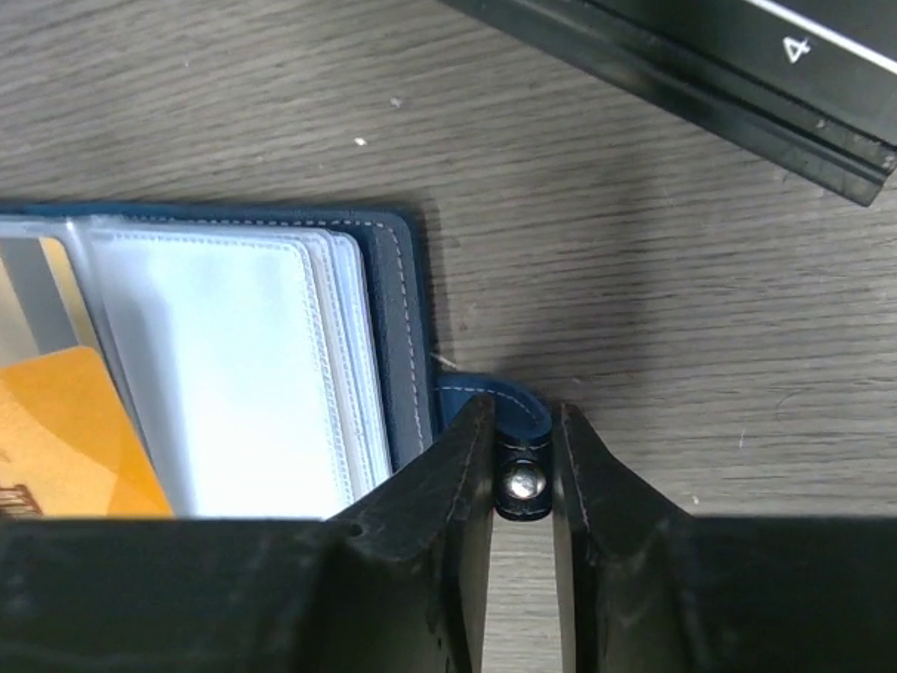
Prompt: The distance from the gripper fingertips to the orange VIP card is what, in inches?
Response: 4.3 inches.

